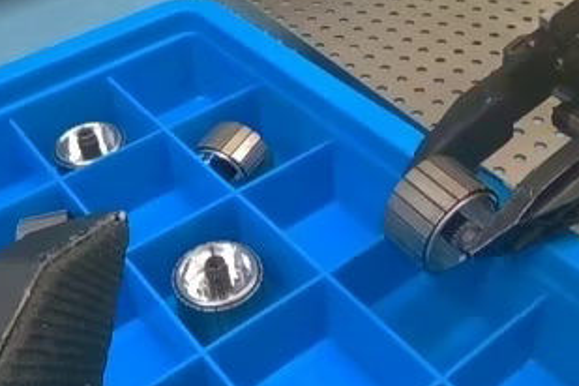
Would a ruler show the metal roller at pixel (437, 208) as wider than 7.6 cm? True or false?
False.

